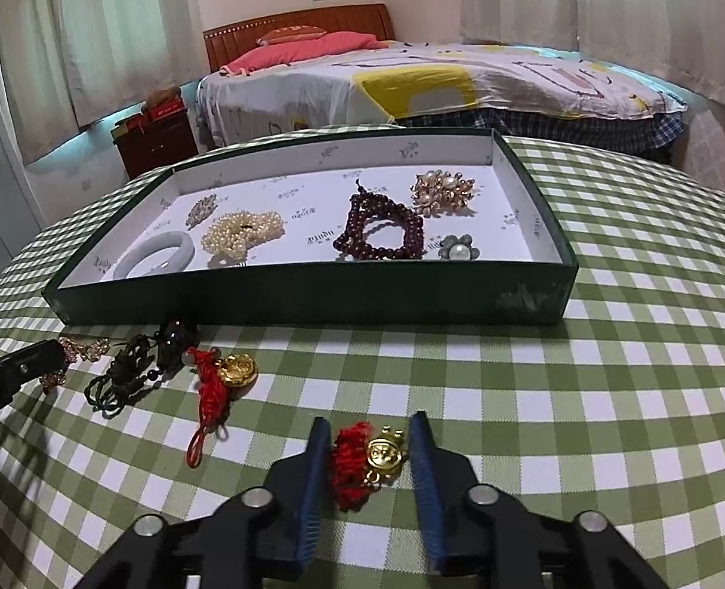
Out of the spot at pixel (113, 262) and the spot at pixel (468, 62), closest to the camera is the spot at pixel (113, 262).
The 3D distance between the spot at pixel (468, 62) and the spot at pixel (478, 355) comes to 809 mm.
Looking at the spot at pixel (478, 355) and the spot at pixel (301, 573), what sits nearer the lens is the spot at pixel (301, 573).
